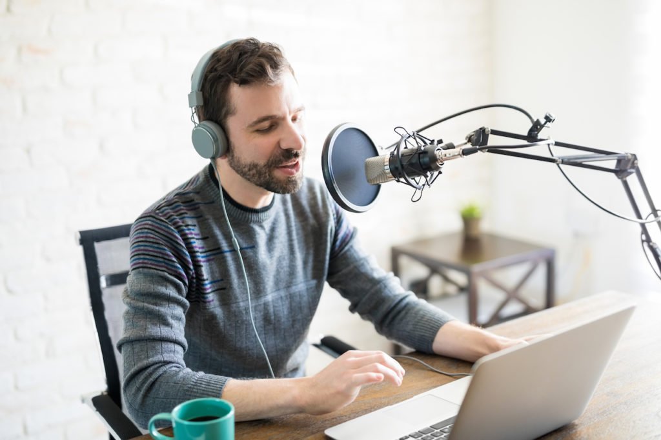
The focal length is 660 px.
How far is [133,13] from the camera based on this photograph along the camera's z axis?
79.8 inches

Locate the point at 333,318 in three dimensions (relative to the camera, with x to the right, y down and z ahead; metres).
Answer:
(0.01, 0.38, 2.54)

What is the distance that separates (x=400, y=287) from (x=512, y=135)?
621 millimetres

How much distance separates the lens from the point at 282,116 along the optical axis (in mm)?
1336

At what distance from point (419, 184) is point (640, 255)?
65.7 inches

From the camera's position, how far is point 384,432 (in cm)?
98

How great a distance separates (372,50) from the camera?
2498mm

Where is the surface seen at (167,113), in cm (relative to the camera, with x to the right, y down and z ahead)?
(-53, -35, 213)

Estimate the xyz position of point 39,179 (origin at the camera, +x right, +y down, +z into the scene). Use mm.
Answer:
(-869, -122, 1962)

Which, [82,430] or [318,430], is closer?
[318,430]

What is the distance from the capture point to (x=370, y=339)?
268 centimetres

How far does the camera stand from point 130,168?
6.91 feet

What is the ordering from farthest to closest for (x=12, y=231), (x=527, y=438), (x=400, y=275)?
(x=400, y=275)
(x=12, y=231)
(x=527, y=438)

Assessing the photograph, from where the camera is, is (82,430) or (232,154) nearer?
(232,154)

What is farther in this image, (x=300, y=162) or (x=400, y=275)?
(x=400, y=275)

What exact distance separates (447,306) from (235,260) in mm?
1569

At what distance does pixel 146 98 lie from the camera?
2090mm

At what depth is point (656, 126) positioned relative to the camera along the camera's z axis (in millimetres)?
2230

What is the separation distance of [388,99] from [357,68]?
0.61 feet

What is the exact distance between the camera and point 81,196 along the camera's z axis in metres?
2.03

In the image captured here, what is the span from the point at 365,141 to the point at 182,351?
490 mm

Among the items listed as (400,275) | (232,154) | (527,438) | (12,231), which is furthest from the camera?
(400,275)

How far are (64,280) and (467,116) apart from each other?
5.57ft
